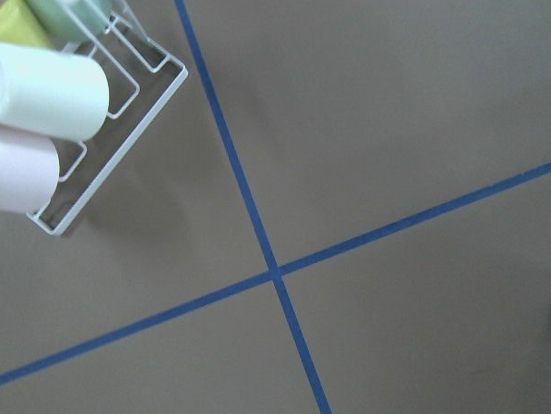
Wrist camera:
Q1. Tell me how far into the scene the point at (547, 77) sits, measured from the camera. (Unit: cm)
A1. Roughly 44 centimetres

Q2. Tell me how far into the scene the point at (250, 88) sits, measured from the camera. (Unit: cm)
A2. Roughly 46 centimetres

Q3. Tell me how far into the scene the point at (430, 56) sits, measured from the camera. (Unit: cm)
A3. Roughly 45 centimetres

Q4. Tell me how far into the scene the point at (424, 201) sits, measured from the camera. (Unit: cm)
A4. Roughly 43 centimetres

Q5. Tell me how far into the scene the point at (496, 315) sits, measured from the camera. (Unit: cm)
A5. Roughly 41 centimetres

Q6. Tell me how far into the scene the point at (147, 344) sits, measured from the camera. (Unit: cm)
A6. Roughly 43 centimetres

